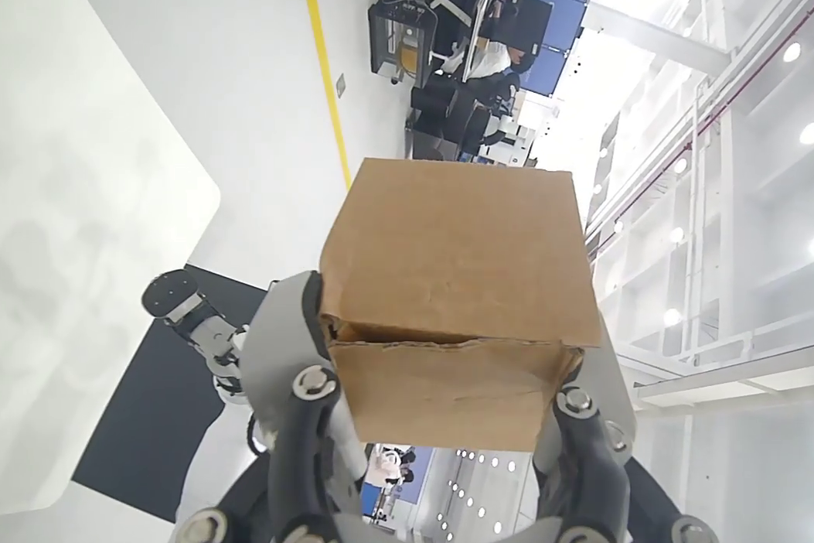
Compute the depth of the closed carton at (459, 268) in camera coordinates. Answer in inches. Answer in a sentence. The depth of the closed carton at (459, 268) is 4.1 inches.
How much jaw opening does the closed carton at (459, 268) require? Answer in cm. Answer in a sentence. The width across the closed carton at (459, 268) works out to 7.4 centimeters.
